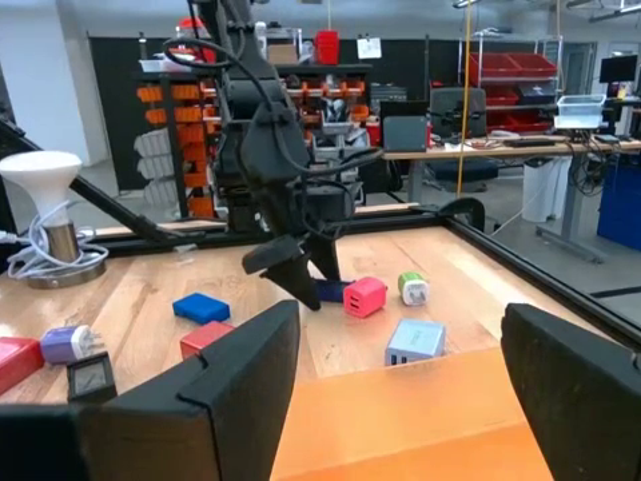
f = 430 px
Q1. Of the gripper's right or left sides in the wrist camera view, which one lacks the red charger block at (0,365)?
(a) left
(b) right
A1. (b)

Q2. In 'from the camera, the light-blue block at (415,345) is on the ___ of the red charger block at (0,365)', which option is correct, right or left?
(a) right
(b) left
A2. (a)

